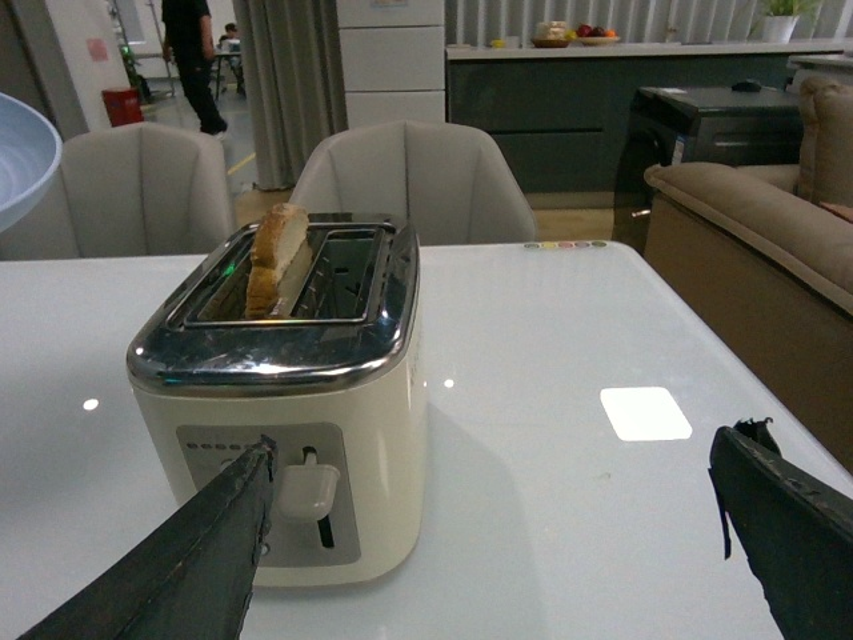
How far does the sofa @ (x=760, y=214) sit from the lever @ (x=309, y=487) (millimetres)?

Approx. 1295 mm.

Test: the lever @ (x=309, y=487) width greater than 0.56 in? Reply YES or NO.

YES.

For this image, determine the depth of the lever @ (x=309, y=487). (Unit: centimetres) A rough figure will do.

Approx. 25 cm.

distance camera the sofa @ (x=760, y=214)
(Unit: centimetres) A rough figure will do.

Approx. 120 cm.

